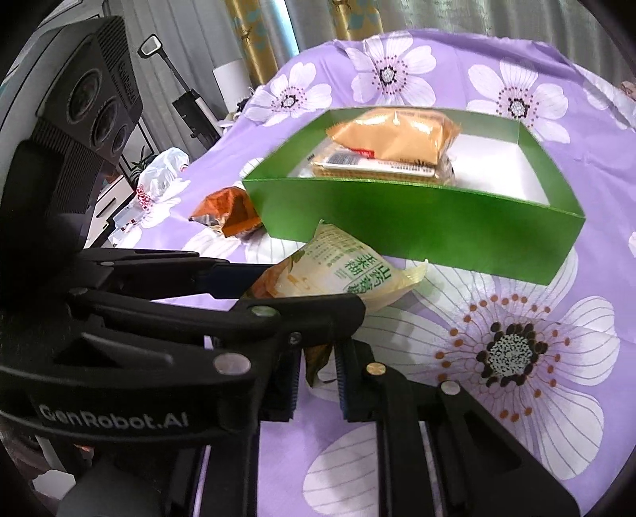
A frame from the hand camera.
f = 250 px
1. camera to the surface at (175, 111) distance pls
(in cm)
139 cm.
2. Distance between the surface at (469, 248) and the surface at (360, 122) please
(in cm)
12 cm.
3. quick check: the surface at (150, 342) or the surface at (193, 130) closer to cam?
The surface at (150, 342).
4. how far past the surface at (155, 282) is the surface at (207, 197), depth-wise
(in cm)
15 cm.
